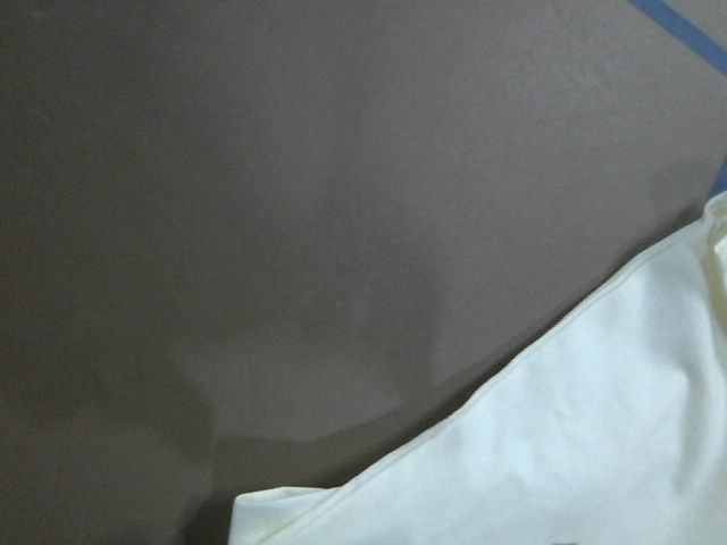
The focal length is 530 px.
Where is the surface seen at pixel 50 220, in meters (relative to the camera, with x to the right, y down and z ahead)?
(-0.111, -0.019, 0.186)

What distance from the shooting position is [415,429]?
217 millimetres

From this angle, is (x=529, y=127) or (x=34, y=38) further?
(x=529, y=127)

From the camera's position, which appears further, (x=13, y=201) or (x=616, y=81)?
(x=616, y=81)

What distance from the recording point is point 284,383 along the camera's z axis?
0.673ft

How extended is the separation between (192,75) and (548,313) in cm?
17.4

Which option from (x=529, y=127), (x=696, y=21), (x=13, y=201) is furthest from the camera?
(x=696, y=21)

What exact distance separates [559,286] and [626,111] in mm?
86

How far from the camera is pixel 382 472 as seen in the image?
7.99 inches

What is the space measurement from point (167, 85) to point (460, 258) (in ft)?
0.43

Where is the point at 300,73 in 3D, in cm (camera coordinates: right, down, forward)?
(-2.5, -7.9, 20.5)

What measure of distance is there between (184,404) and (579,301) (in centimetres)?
17.1

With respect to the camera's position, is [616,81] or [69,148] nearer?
[69,148]

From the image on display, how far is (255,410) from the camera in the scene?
0.20 metres

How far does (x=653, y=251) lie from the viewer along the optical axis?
0.24 meters

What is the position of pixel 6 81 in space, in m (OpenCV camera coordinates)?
(-0.124, -0.067, 0.182)

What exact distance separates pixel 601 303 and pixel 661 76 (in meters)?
0.11

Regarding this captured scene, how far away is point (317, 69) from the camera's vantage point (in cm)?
20.7

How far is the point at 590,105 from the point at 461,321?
0.11 meters

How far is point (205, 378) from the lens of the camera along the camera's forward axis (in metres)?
0.20

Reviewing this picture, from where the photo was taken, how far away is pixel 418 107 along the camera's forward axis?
0.22m

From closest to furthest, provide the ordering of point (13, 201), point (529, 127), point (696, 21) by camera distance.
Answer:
1. point (13, 201)
2. point (529, 127)
3. point (696, 21)

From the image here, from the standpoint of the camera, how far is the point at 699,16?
0.834 ft
